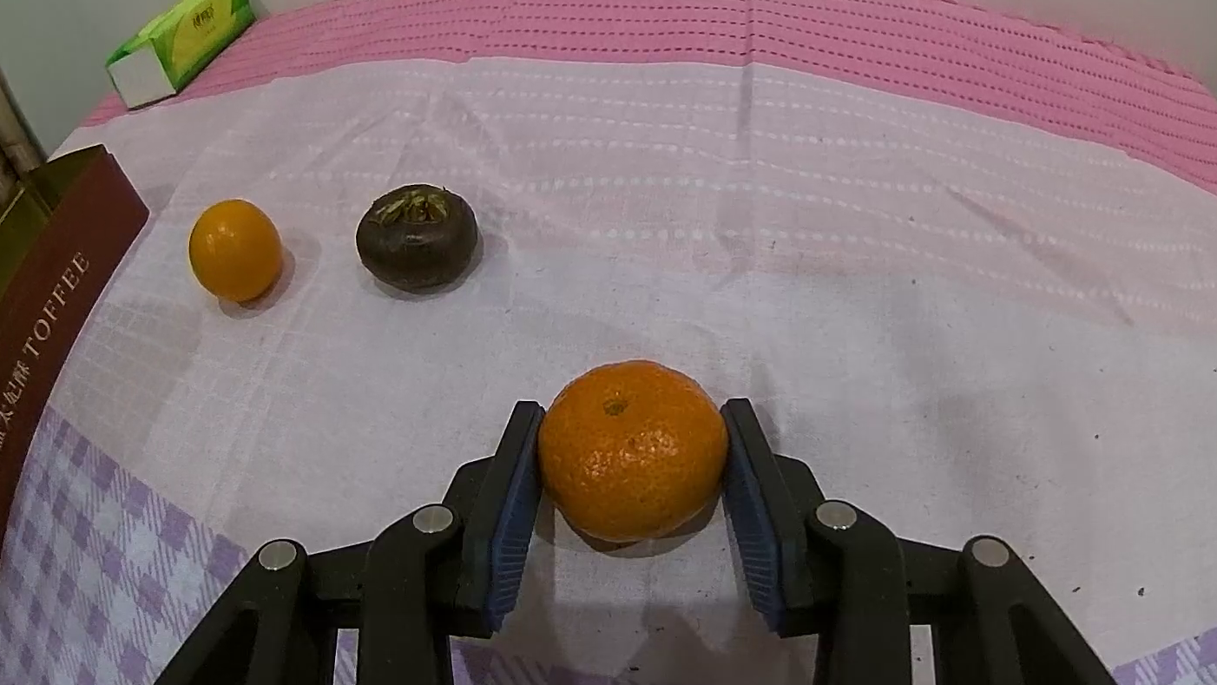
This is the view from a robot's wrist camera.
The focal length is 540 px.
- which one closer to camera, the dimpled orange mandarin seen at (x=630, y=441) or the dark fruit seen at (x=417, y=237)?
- the dimpled orange mandarin
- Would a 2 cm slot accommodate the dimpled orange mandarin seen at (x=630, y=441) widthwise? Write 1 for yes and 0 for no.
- 0
